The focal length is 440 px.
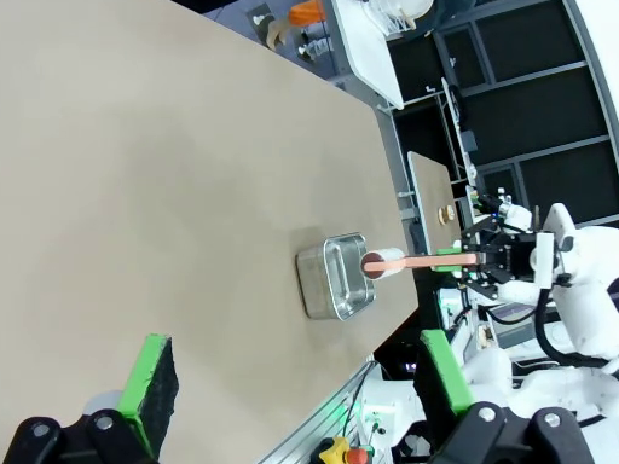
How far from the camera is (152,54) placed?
46.1 centimetres

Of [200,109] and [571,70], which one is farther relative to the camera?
[571,70]

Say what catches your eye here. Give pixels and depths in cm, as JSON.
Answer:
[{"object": "table", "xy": [86, 168], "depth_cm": 35.9}, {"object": "pan", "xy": [328, 282], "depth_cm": 61.9}]

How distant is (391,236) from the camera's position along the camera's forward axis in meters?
1.107

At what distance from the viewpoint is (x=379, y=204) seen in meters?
1.068

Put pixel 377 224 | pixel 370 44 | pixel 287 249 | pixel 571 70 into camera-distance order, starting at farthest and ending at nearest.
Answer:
pixel 571 70, pixel 370 44, pixel 377 224, pixel 287 249

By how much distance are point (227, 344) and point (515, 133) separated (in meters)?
4.284

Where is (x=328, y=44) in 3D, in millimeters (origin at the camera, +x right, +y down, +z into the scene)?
(148, -1388, 3049)

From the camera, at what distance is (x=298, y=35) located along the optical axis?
287.7 cm

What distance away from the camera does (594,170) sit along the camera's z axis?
362.8 centimetres

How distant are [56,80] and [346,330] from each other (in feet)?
1.993

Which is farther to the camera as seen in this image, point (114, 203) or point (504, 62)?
point (504, 62)

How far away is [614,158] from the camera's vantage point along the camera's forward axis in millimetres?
3489

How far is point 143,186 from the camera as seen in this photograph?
0.418 m

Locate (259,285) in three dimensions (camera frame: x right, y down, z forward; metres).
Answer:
(-0.064, 0.070, 0.562)

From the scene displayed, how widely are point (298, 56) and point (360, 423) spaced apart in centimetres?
248.9

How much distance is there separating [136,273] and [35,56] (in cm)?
22.6

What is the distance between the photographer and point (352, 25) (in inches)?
51.87
